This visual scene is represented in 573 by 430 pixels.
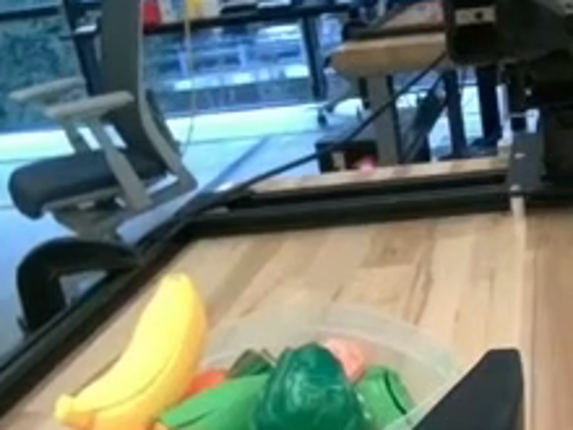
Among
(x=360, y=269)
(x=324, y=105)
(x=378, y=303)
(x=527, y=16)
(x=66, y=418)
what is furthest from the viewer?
(x=324, y=105)

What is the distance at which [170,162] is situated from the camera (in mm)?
2977

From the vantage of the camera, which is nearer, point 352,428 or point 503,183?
point 352,428

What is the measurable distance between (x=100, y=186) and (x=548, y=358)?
2540 mm

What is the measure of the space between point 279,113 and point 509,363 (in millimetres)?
4557

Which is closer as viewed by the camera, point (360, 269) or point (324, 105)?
point (360, 269)

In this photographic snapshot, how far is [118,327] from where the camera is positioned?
66.1 cm

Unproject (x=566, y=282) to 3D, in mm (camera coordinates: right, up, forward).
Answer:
(197, -48, 572)

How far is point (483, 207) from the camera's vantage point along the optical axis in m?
0.755

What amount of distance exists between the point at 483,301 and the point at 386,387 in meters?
0.178

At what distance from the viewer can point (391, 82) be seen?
2251mm

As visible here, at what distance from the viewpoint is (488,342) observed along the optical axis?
0.513 metres

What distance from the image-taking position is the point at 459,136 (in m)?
3.213

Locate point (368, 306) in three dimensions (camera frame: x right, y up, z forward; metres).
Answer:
(0.060, -0.065, 0.607)

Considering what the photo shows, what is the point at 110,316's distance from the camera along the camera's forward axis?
2.248 feet

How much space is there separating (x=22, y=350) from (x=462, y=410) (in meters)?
0.570

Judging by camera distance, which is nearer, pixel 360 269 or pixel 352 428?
pixel 352 428

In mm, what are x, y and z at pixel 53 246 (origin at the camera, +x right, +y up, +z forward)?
(-180, -26, 733)

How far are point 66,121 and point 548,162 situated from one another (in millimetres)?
2347

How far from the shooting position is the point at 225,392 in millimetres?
409

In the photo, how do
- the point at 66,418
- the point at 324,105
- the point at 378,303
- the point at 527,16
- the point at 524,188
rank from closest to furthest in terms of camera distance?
1. the point at 66,418
2. the point at 527,16
3. the point at 378,303
4. the point at 524,188
5. the point at 324,105

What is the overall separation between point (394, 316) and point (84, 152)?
103.83 inches

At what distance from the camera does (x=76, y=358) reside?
2.045 feet
